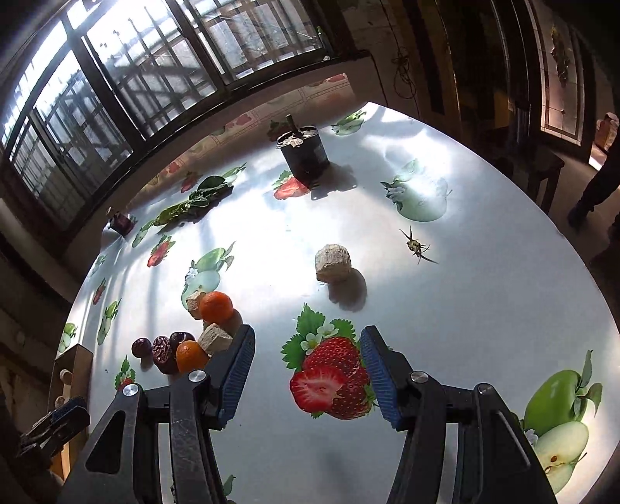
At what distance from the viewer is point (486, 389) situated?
0.06 meters

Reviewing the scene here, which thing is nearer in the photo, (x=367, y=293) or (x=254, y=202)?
(x=367, y=293)

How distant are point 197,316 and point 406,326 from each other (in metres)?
0.19

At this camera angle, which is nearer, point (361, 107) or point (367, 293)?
point (367, 293)

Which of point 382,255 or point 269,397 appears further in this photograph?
point 382,255

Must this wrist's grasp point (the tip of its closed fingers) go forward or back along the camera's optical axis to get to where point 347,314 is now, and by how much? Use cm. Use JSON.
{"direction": "forward", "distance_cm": 4.3}

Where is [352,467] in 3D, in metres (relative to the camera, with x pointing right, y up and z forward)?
(0.028, -0.121, 0.104)

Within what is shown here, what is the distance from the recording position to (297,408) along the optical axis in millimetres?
141

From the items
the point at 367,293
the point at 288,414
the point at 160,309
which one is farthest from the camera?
the point at 160,309

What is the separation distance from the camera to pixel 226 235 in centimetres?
30.2

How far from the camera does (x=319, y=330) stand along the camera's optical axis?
0.17 meters

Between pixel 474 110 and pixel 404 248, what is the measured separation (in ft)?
3.82

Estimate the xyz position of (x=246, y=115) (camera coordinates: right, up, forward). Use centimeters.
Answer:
(-14.3, 36.3, 47.2)

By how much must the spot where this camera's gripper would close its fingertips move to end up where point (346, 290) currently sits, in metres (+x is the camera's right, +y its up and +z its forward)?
(0.030, 0.018, 0.056)

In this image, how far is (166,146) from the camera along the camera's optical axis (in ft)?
3.22

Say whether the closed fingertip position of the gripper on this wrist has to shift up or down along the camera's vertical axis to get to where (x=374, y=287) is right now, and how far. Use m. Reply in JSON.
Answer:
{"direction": "up", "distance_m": 0.022}

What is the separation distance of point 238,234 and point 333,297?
16.4 cm

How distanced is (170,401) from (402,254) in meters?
0.18

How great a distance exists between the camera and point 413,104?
3.205ft

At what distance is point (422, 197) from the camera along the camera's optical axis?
206mm

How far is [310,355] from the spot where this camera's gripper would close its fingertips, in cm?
4.3

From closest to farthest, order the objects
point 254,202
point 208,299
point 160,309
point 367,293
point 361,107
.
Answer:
point 367,293
point 208,299
point 160,309
point 254,202
point 361,107

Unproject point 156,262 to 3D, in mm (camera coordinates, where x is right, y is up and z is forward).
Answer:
(-252, 8, 344)

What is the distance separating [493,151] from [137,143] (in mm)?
2023

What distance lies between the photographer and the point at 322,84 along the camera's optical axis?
16.66 inches

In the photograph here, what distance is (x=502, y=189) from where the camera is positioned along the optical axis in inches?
5.31

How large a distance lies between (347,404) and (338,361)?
0.03 metres
